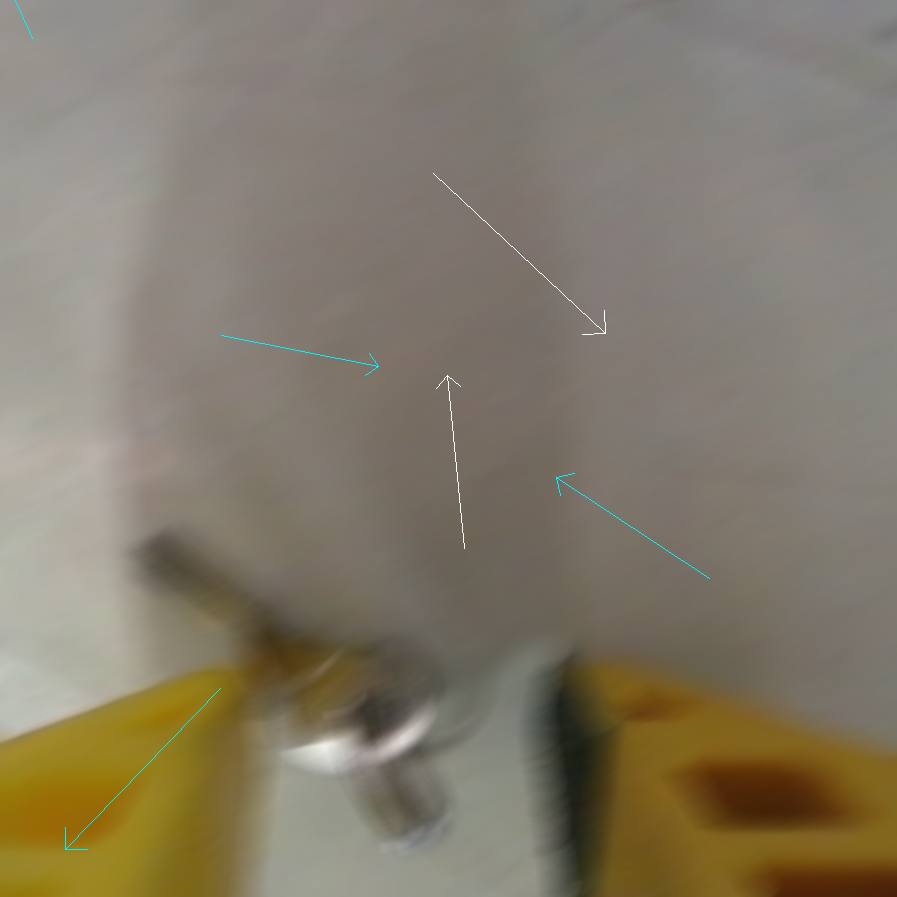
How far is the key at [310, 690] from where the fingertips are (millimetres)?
10 millimeters

